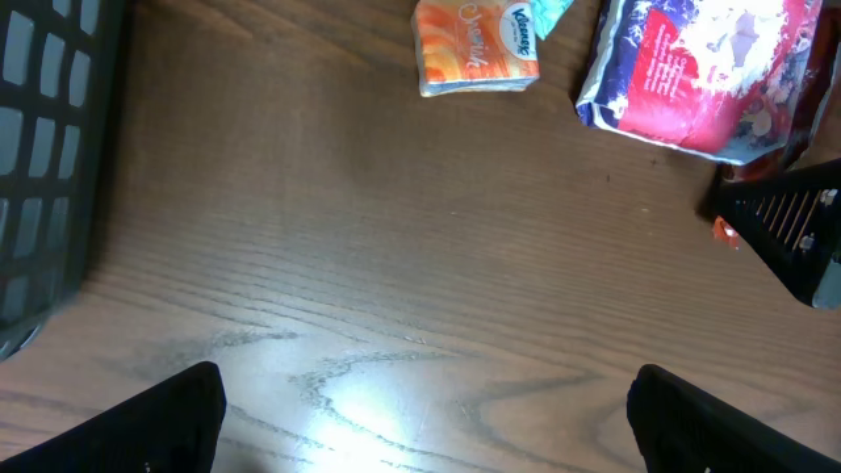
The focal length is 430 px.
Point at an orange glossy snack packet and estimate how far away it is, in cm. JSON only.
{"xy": [475, 33], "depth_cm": 25.6}
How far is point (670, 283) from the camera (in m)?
0.323
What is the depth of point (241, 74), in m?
0.268
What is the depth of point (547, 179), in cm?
30.1
